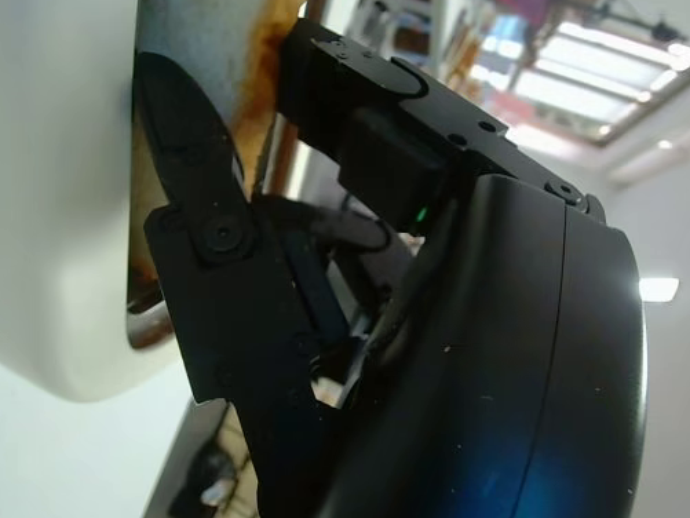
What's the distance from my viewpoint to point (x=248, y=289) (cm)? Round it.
approx. 8 cm
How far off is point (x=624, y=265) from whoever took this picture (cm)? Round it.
approx. 7 cm
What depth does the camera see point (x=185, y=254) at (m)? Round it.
approx. 0.08 m
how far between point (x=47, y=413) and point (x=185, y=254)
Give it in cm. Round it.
approx. 33 cm
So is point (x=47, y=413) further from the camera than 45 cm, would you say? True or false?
false
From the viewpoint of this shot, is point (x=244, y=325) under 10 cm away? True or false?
true
